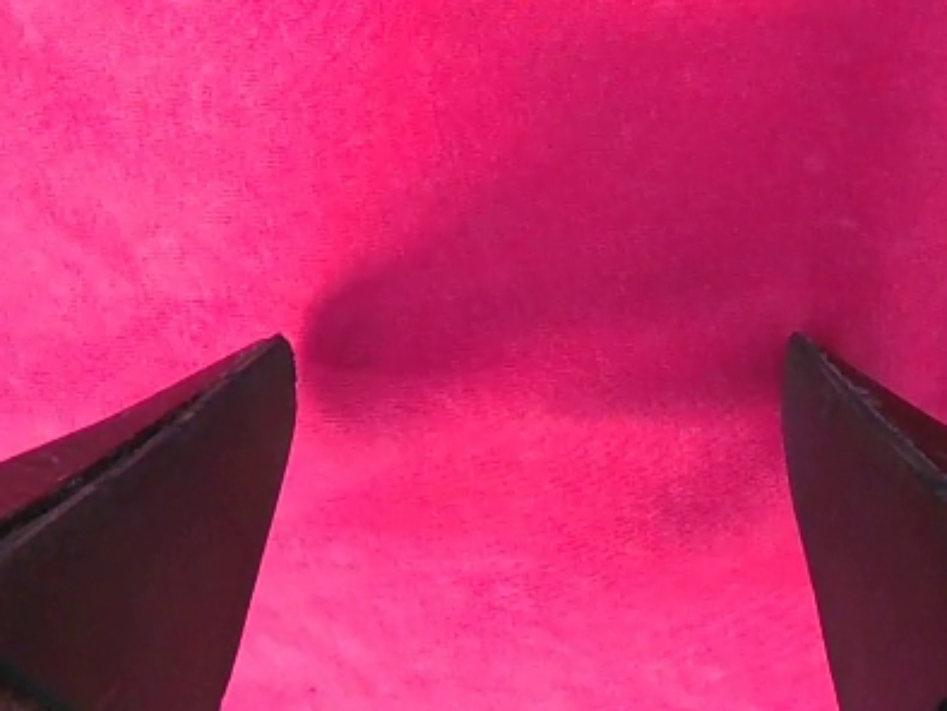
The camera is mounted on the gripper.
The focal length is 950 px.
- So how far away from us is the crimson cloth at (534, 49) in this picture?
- About 133 millimetres.
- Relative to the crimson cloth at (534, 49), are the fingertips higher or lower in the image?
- Lower.
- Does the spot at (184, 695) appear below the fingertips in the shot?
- Yes.
